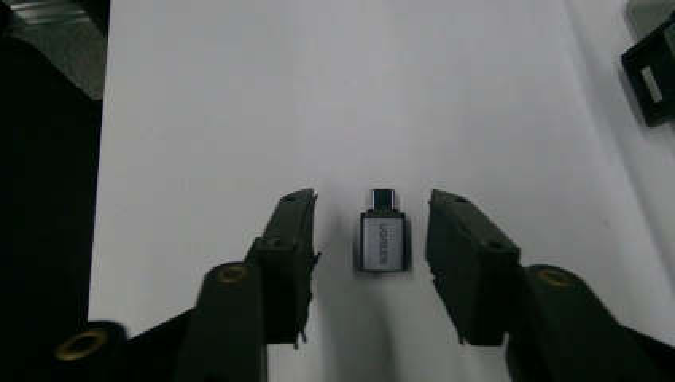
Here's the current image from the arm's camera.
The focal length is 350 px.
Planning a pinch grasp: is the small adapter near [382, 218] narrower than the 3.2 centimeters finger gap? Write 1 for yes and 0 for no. 1
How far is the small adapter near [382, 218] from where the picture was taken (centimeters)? roughly 11 centimeters
